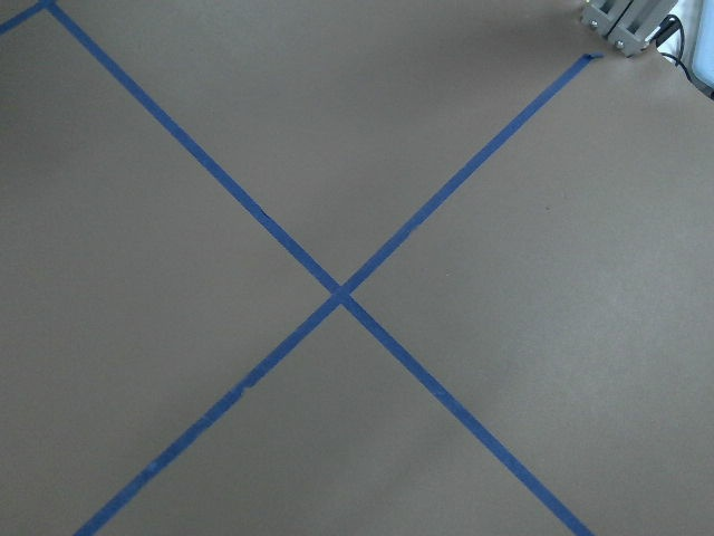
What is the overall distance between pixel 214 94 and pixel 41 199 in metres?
0.170

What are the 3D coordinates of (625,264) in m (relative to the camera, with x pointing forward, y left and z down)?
(0.441, -0.228, -0.002)

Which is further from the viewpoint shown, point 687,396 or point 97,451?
point 687,396

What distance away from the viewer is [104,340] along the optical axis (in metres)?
0.391

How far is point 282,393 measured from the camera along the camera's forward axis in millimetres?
388

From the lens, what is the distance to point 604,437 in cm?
39.5

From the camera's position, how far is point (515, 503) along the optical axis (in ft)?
1.232

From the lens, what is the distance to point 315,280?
418 mm

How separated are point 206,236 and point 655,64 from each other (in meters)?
0.462

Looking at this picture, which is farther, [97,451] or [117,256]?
[117,256]

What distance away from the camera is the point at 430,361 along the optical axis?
15.90 inches

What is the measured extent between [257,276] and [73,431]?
6.76 inches

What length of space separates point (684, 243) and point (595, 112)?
14.5 cm

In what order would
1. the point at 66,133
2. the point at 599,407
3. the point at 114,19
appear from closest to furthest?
the point at 599,407 → the point at 66,133 → the point at 114,19

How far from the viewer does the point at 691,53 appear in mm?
627

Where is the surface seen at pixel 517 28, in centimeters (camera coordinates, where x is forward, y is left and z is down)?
(51.3, -15.8, -23.7)

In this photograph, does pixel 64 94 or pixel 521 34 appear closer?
pixel 64 94

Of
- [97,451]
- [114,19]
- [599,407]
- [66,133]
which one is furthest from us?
[114,19]

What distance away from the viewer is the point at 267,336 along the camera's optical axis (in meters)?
0.401

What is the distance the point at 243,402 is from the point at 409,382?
0.126m

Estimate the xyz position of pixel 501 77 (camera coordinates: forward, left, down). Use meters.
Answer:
(0.494, -0.137, -0.181)

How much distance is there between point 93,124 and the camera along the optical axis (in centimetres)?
44.8

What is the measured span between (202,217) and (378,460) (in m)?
0.239
